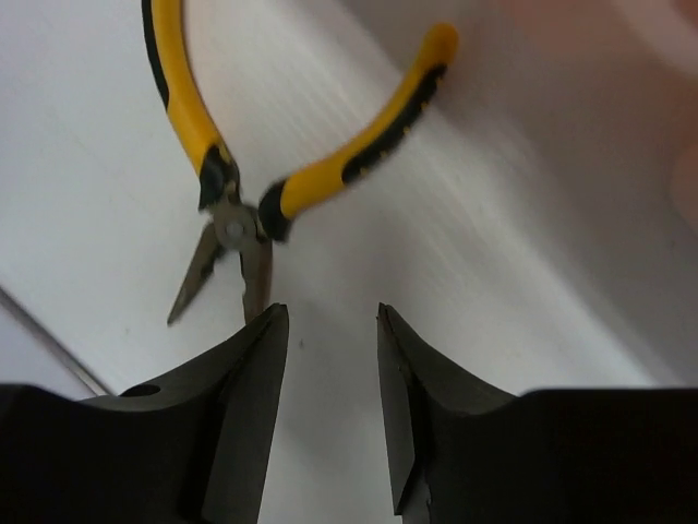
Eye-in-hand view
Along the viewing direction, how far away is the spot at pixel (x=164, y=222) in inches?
7.3 inches.
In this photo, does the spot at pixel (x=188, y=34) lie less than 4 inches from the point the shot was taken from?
No.
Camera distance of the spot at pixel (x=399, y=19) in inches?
5.7 inches.
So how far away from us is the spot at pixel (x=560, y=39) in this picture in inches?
5.4 inches.
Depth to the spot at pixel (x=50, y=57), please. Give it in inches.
6.8 inches.
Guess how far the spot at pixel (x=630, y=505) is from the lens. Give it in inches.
1.1 inches.
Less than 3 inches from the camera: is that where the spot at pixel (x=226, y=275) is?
No.
